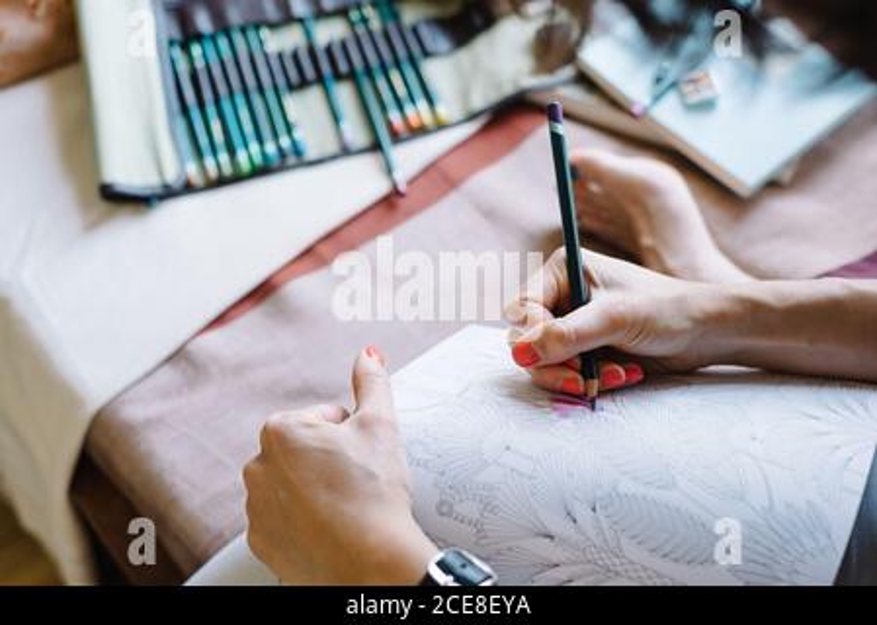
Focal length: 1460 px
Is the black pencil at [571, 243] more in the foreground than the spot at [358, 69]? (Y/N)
Y.
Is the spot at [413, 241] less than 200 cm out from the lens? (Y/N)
Y.
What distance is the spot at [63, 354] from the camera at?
81.5 cm.
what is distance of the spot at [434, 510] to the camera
71.5 cm.
